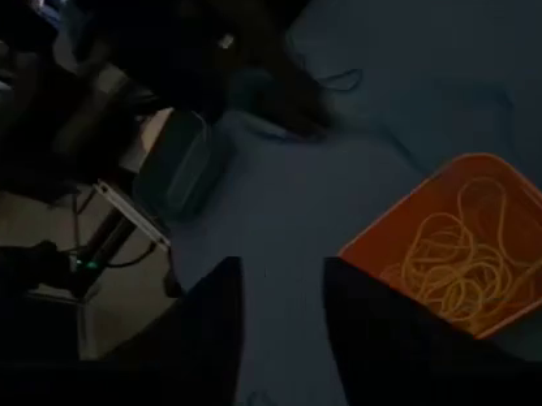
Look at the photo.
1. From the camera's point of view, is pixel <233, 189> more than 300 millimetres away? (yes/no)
Yes.
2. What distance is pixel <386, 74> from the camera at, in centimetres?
44.5 centimetres.
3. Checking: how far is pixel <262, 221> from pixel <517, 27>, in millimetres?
313 millimetres.
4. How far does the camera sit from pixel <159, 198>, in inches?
24.9 inches.
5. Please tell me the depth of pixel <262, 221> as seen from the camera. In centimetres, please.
50.8 centimetres.
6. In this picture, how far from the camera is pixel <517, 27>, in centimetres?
36.4 centimetres.
